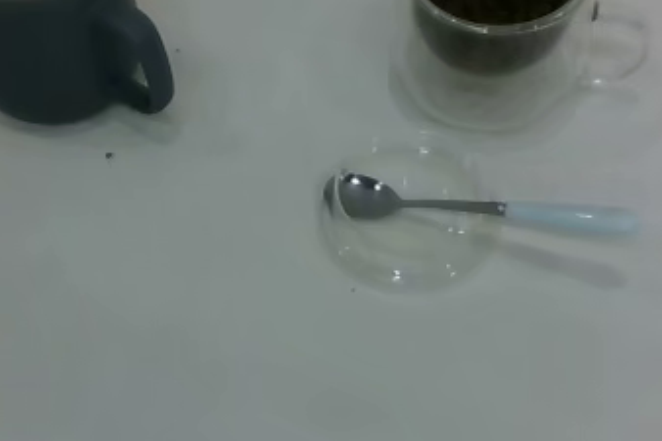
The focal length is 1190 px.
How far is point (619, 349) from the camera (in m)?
0.53
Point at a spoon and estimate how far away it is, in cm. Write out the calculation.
Location: (369, 200)
Endpoints: (323, 192), (634, 232)
Apparent span = sqrt((634 - 323)^2 + (232 - 192)^2) = 314 px
Physical span: about 14.8 cm
Depth = focal length * physical span / apparent span = 1190 * 14.8 / 314 = 56.1 cm
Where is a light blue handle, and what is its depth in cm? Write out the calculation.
Location: (590, 220)
Endpoints: (506, 214), (637, 223)
Apparent span = sqrt((637 - 506)^2 + (223 - 214)^2) = 131 px
Physical span: about 6.1 cm
Depth = focal length * physical span / apparent span = 1190 * 6.1 / 131 = 55.4 cm
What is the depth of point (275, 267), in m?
0.56
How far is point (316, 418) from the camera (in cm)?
51.9
